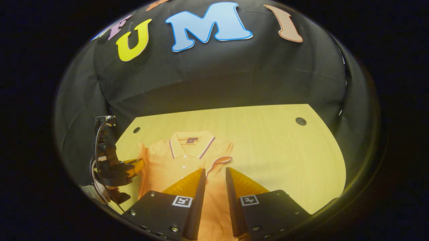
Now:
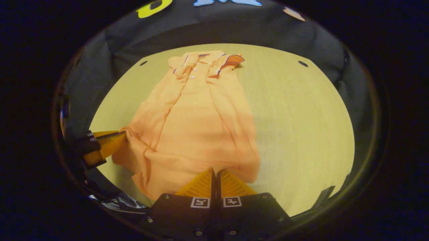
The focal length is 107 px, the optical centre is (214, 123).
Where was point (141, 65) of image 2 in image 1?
[135, 132]
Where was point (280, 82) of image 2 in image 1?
[270, 180]
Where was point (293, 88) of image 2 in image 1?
[284, 182]
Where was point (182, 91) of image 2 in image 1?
hidden
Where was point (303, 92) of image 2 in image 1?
[294, 182]
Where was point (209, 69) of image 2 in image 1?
hidden
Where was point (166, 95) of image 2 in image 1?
hidden
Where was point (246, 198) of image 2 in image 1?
on the gripper
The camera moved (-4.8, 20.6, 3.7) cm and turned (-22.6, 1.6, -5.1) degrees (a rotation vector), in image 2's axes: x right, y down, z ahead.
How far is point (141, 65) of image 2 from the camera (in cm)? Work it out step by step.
In image 1: (135, 132)
Lens distortion: too large to triangulate
Estimated depth ≈ 42.1 cm
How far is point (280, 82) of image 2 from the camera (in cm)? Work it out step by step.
In image 1: (270, 180)
Lens distortion: too large to triangulate
Estimated depth ≈ 23.1 cm
